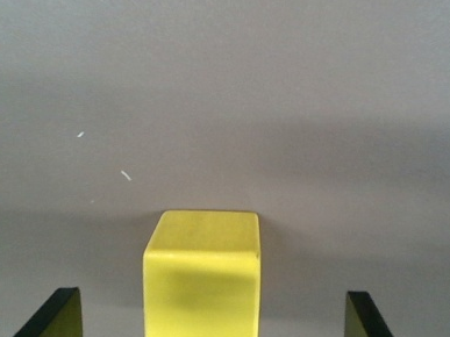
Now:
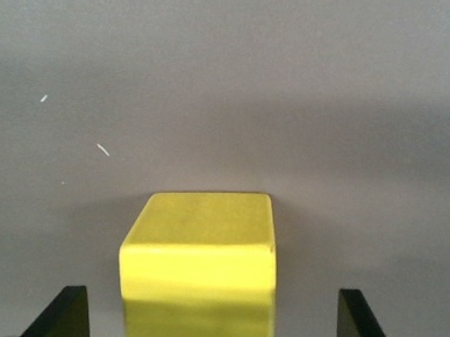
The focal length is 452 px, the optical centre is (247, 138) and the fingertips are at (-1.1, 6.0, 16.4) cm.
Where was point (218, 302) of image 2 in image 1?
[216, 296]
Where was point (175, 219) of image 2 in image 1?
[184, 231]
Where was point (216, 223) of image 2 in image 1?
[216, 235]
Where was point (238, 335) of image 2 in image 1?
[231, 321]
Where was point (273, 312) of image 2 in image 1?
[258, 304]
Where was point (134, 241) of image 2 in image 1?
[154, 247]
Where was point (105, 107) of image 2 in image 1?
[128, 140]
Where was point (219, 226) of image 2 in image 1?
[218, 237]
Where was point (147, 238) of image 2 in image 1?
[164, 246]
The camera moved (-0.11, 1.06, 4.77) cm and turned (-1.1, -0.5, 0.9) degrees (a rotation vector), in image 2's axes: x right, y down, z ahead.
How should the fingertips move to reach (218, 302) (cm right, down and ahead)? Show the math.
In image 1: (216, 296)
Lens distortion: small, but the point shifts too little to triangulate reliably
Depth by eye ≈ 14.2 cm
Right of the camera = (x - centre x) * depth / focal length = (218 - 247) * 14.2 / 452 = -0.9 cm
Down from the camera = (y - centre y) * depth / focal length = (302 - 138) * 14.2 / 452 = 5.2 cm
Offset = (right, down, depth) - fingertips = (-0.9, 5.2, 14.2) - (-1.1, 6.0, 16.4) = (0.2, -0.8, -2.2) cm
Between the fingers? maybe
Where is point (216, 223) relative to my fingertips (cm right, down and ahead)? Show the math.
In image 1: (216, 235)
Lens distortion: small
Without the rotation = (216, 235) rotated by (1.1, 0.5, -0.9) degrees = (222, 226)
Parallax in x = 222 - 216 = 6 px, too small to triangulate
Depth by eye ≈ 15.8 cm
Right of the camera = (x - centre x) * depth / focal length = (216 - 247) * 15.8 / 452 = -1.1 cm
Down from the camera = (y - centre y) * depth / focal length = (223 - 138) * 15.8 / 452 = 3.0 cm
Offset = (right, down, depth) - fingertips = (-1.1, 3.0, 15.8) - (-1.1, 6.0, 16.4) = (0.0, -3.0, -0.6) cm
Between the fingers? no
